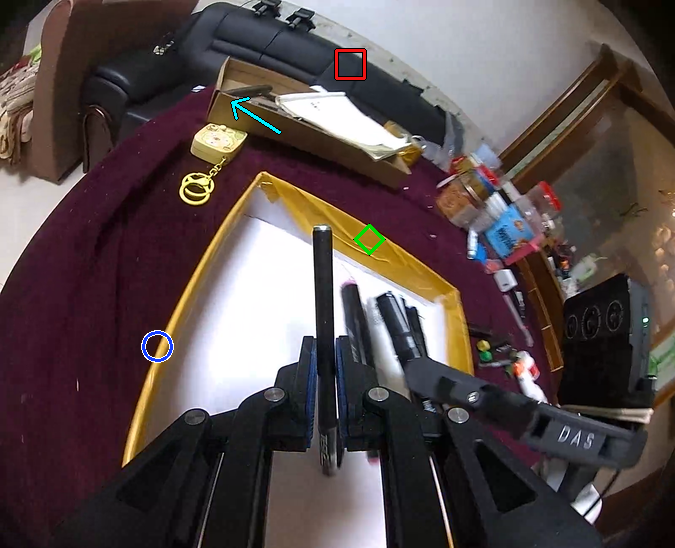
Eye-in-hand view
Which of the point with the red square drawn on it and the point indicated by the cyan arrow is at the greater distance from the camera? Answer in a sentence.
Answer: The point with the red square drawn on it, it's more distant.
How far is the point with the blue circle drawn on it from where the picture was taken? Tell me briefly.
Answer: Close to 12 centimeters.
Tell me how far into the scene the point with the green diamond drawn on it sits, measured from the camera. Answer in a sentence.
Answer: Its depth is about 22 centimeters.
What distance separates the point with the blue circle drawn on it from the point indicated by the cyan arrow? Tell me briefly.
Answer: Around 23 centimeters, point to point.
